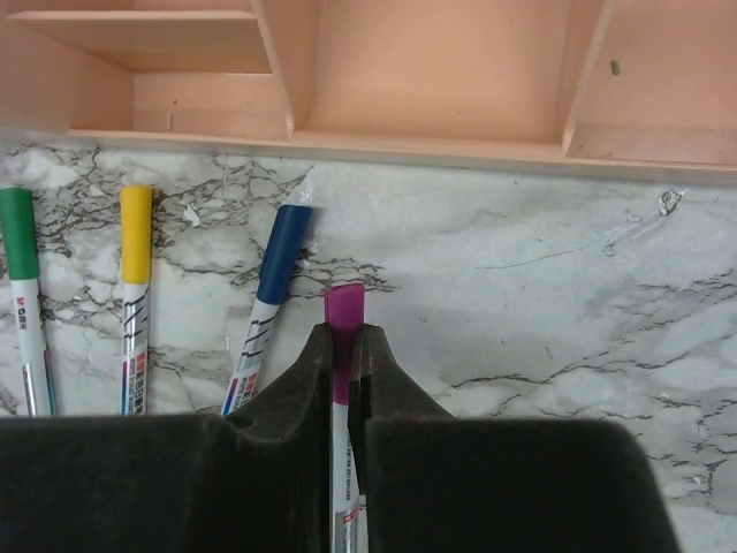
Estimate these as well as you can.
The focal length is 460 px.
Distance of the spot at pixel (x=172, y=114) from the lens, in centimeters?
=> 17.6 cm
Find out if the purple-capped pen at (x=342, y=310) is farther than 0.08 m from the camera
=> yes
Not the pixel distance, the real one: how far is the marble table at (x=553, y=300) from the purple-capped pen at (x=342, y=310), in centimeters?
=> 8.2 cm
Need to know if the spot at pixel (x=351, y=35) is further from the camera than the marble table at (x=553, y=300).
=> no
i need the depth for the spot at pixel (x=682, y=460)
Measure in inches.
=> 6.6 in
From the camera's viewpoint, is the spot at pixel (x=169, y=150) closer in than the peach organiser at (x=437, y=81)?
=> no
